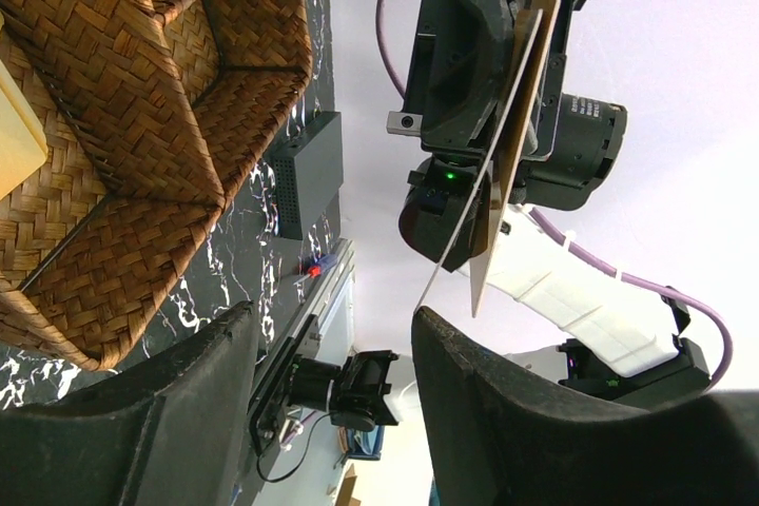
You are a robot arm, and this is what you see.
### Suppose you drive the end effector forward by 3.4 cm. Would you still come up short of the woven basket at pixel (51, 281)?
yes

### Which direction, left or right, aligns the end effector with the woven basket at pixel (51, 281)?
left

